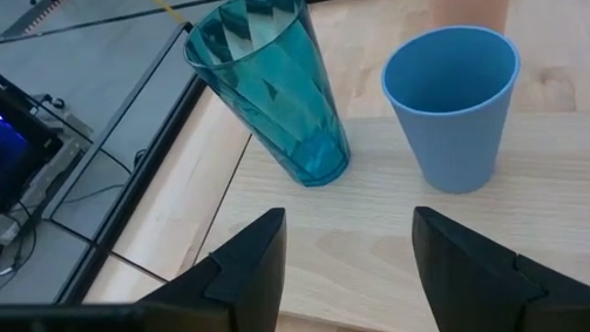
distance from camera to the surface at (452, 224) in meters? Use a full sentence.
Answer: Relative to the camera, the surface at (452, 224) sits at a depth of 0.090 meters.
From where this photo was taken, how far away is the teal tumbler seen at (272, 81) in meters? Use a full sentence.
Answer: The camera depth at the teal tumbler seen at (272, 81) is 0.247 meters.
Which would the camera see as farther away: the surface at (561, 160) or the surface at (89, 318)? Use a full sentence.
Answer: Of the surface at (561, 160) and the surface at (89, 318), the one sitting further away is the surface at (561, 160).
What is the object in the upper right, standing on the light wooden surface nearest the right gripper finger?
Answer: A plain blue cup
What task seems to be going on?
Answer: Possibly picking up or moving cups
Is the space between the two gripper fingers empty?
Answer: Yes, nothing is held between the gripper fingers.
